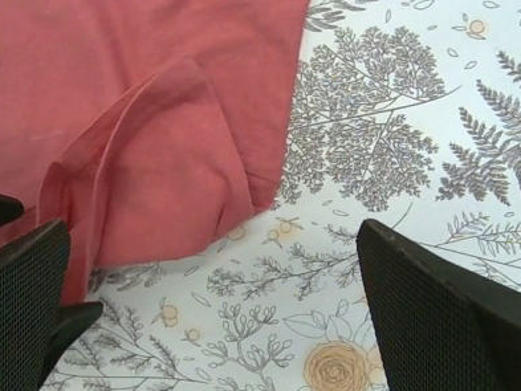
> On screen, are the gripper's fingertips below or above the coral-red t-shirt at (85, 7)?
below
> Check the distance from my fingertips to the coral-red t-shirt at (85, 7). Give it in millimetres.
about 222 millimetres
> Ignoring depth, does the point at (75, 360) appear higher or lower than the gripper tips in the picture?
lower
